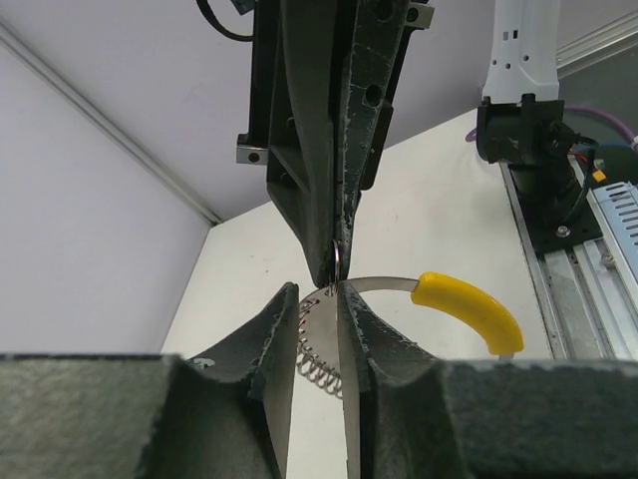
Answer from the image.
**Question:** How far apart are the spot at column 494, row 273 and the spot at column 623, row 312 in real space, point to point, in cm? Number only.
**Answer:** 13.2

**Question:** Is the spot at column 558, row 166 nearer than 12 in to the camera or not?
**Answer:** nope

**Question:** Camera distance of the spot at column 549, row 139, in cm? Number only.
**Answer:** 40.5

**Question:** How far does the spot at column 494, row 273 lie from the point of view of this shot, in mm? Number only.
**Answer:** 474

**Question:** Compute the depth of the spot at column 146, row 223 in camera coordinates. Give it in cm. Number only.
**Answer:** 89.8

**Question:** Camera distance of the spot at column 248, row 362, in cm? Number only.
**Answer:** 7.5

